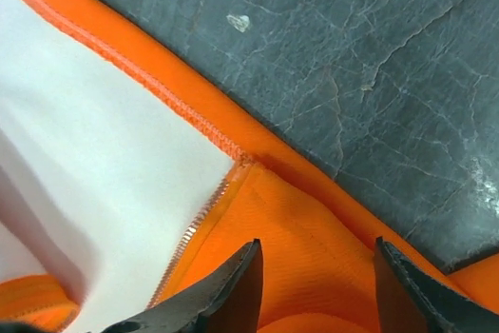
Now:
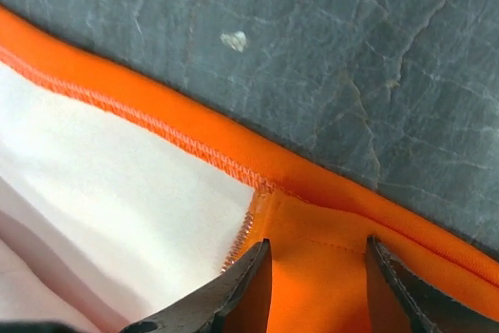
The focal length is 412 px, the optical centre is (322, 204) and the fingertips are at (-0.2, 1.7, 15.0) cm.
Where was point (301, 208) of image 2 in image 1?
[274, 183]
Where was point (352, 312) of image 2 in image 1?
[303, 286]
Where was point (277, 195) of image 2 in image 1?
[255, 168]
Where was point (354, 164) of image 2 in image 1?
[320, 150]
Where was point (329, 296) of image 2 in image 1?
[281, 267]
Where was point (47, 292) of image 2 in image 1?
out of view
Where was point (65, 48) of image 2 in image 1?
out of view
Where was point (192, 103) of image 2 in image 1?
[189, 69]
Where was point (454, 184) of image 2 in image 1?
[402, 183]
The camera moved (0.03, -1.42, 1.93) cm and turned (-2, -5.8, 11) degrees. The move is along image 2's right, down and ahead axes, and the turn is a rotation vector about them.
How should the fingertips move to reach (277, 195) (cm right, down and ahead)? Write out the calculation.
Same point in image 1: (255, 168)
Lens distortion: small
With the camera's turn undone = (255, 168) rotated by (2, 5.8, -11) degrees = (290, 163)
Parallax in y = 163 - 195 = -32 px
Pixels from centre = 163 - 204 = -41 px
Depth = (focal length · move down - pixels from centre · move ahead) / parallax = (412 · (-1.42) - (-41) · 1.93) / (-32) = (-585.04 - (-79.13)) / (-32) = -505.91 / (-32) = 15.8 cm
Right of the camera = (x - centre x) · depth / focal length = (277 - 322) · 15.8 / 412 = -1.7 cm
Down from the camera = (y - centre y) · depth / focal length = (195 - 204) · 15.8 / 412 = -0.3 cm
From the fingertips = (right, down, depth) - fingertips = (-1.7, -0.3, 15.8) - (-0.2, 1.7, 15.0) = (-1.5, -2.0, 0.8) cm
Would closing now pinch that exact spot? no
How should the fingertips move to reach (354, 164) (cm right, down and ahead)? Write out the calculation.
Same point in image 1: (320, 150)
Lens distortion: small
With the camera's turn undone = (320, 150) rotated by (2, 5.8, -11) degrees = (350, 133)
Parallax in y = 133 - 164 = -31 px
Pixels from centre = 133 - 204 = -71 px
Depth = (focal length · move down - pixels from centre · move ahead) / parallax = (412 · (-1.42) - (-71) · 1.93) / (-31) = (-585.04 - (-137.03)) / (-31) = -448.01 / (-31) = 14.5 cm
Right of the camera = (x - centre x) · depth / focal length = (354 - 322) · 14.5 / 412 = 1.1 cm
Down from the camera = (y - centre y) · depth / focal length = (164 - 204) · 14.5 / 412 = -1.4 cm
From the fingertips = (right, down, depth) - fingertips = (1.1, -1.4, 14.5) - (-0.2, 1.7, 15.0) = (1.3, -3.1, -0.5) cm
Would closing now pinch that exact spot? no
